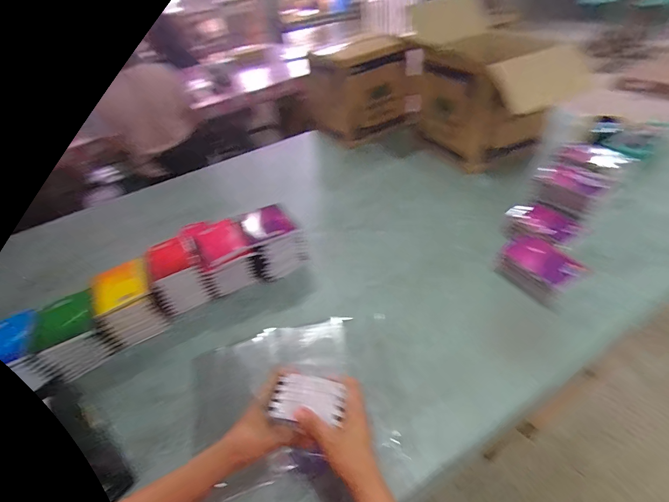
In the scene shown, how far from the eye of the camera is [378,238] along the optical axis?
0.853 metres

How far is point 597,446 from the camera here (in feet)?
3.669

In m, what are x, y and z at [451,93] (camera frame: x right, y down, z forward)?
(0.403, -0.542, 1.150)

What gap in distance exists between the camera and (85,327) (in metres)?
0.669

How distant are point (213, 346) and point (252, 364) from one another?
0.347ft

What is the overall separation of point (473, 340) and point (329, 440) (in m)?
0.330

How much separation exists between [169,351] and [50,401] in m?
0.200

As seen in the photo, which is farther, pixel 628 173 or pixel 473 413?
pixel 628 173

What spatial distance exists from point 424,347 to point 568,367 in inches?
8.60

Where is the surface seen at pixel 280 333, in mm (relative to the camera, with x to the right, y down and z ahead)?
(-107, 163, 661)

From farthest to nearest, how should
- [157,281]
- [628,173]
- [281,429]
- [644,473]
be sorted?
[644,473] > [628,173] > [157,281] > [281,429]

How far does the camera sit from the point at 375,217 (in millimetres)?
911

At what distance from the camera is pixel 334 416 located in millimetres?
405

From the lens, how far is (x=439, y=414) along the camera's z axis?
0.505 meters

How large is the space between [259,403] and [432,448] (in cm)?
25.6

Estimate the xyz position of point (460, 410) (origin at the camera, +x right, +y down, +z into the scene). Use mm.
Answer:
(189, 240, 499)

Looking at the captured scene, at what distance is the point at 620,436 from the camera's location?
111.9 centimetres

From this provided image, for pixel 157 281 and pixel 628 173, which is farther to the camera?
pixel 628 173

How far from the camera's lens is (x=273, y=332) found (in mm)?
665

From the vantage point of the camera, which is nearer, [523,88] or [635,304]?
[635,304]

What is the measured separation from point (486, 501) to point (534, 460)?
0.211 metres

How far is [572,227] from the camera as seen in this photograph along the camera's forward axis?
697 millimetres

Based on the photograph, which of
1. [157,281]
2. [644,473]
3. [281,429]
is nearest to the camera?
[281,429]
